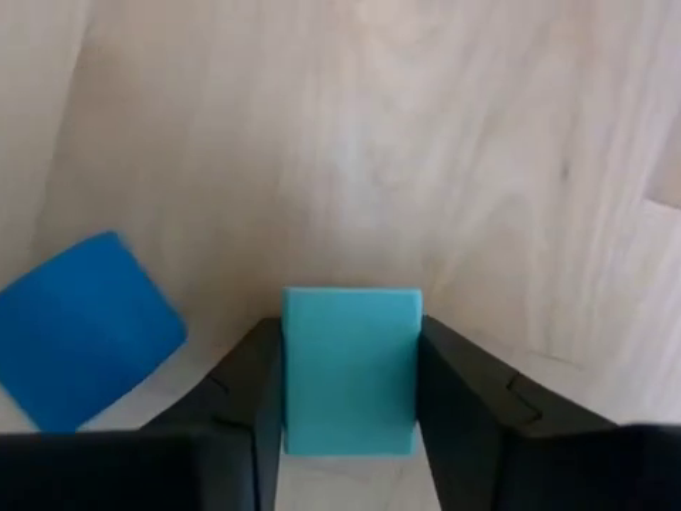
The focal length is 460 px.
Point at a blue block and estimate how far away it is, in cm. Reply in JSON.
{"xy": [77, 331], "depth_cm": 8.8}
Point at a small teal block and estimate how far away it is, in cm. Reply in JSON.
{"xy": [351, 327], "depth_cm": 9.3}
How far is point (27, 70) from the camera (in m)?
0.097
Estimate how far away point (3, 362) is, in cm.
8.5
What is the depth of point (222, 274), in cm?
10.7
